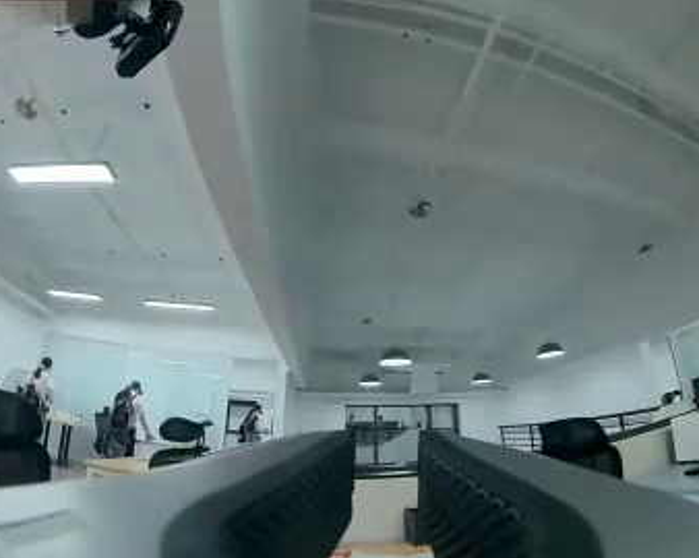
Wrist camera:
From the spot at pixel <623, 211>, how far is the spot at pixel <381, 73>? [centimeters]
357.7 centimeters

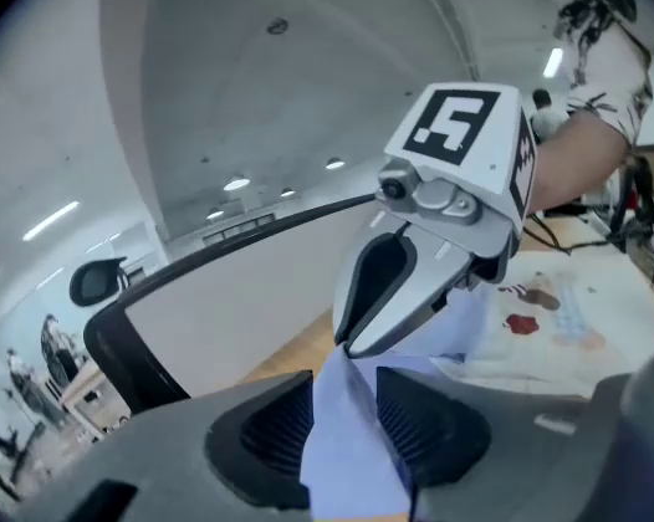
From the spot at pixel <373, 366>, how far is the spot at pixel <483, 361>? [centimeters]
16.3 centimeters

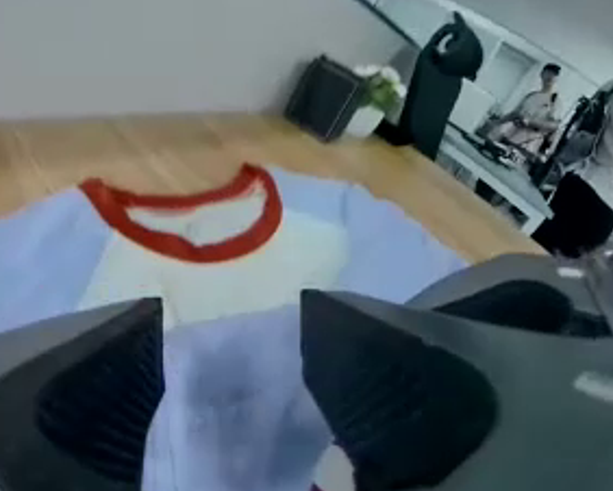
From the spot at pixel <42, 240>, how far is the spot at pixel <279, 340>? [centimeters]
14.8 centimeters

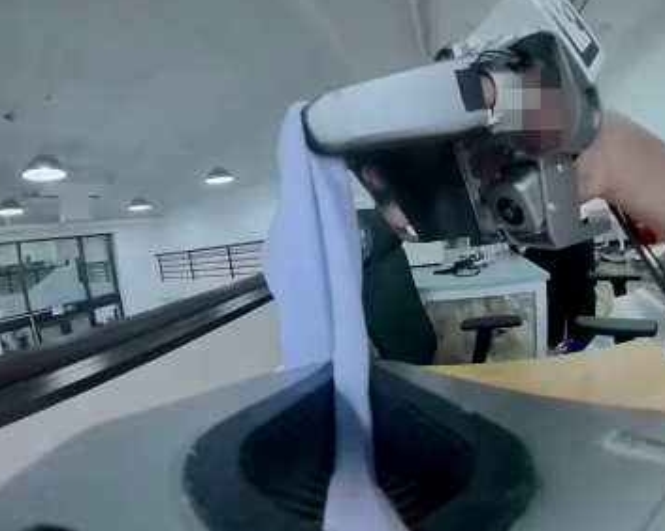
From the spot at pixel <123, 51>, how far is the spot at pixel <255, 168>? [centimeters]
379.0 centimeters

